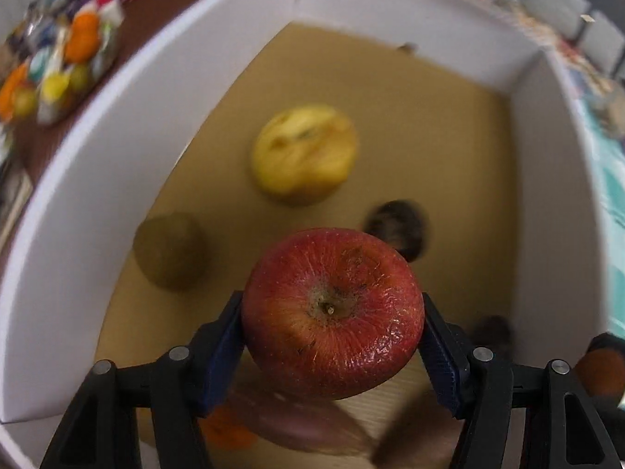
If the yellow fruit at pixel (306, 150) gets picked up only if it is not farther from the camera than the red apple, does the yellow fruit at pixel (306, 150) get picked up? no
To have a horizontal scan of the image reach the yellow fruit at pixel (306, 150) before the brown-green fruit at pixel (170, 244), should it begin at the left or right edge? right
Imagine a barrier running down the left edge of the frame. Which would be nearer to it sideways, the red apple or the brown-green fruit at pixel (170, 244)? the brown-green fruit
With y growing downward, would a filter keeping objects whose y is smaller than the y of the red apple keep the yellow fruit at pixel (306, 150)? yes
